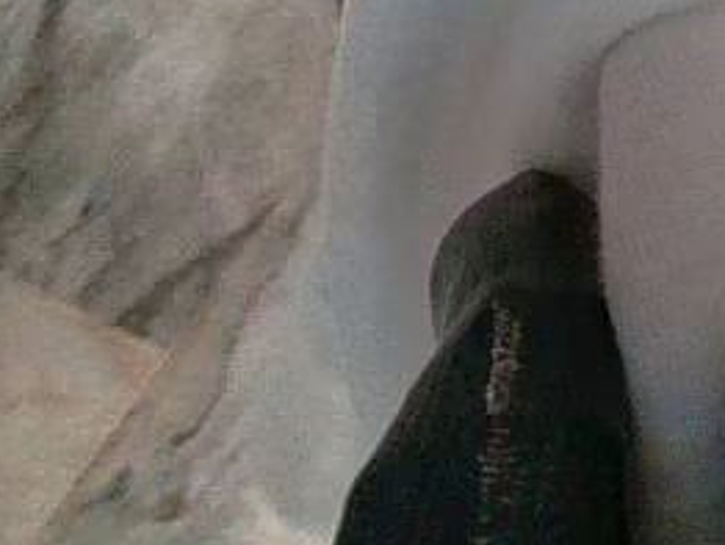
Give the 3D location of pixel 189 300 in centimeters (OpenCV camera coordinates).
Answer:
(-13.4, 2.0, 93.4)

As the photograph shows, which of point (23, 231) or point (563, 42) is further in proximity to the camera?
point (23, 231)

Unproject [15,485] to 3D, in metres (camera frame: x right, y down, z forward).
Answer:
(-0.246, 0.152, 0.880)

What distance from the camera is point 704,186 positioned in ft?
0.22

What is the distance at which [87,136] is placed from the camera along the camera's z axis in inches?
40.92

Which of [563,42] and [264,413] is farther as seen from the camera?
[264,413]

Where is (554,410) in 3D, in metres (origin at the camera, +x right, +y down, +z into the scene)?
(0.011, 0.008, 0.062)

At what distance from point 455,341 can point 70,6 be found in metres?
1.14

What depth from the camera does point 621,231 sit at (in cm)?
6.9

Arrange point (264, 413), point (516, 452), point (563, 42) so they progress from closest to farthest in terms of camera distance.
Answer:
point (516, 452) → point (563, 42) → point (264, 413)

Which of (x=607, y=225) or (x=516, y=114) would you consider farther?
(x=516, y=114)

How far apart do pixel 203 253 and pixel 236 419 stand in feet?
0.50

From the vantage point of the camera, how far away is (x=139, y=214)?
0.98m

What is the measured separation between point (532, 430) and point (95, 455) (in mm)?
852

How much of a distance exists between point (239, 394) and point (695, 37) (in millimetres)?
828

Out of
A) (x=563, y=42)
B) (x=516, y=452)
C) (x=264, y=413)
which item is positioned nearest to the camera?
(x=516, y=452)

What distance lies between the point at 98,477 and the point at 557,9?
830mm

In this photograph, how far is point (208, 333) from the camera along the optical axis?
91.7cm

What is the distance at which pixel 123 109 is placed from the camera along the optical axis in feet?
3.46

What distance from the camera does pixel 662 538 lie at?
0.212ft

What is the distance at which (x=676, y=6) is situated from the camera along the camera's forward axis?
7.5 cm

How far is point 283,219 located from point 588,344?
90.3 centimetres

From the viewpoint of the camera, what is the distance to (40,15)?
3.715 feet
